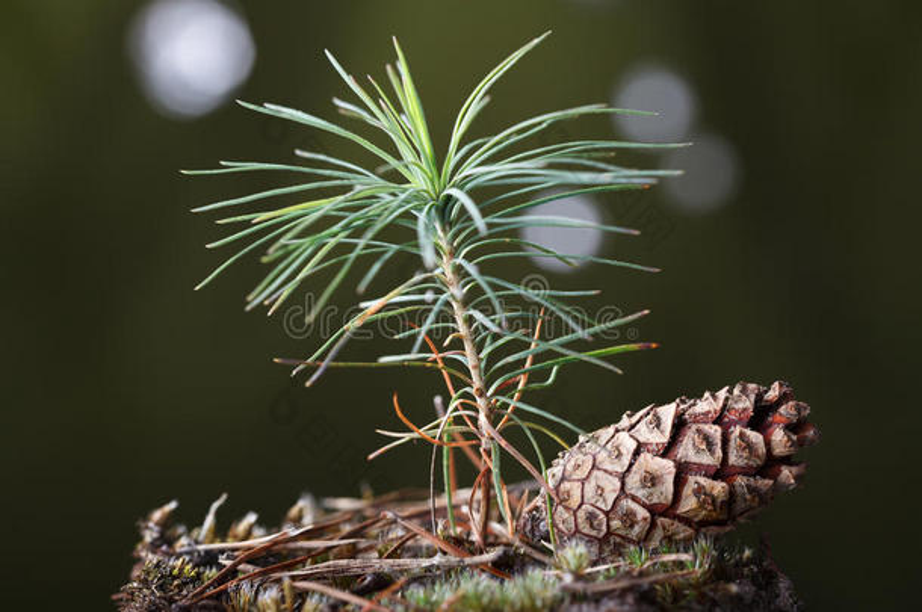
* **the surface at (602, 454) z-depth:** 14.9cm
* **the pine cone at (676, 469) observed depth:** 14.4cm
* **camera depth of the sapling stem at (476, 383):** 15.2cm
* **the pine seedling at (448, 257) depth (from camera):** 15.1cm
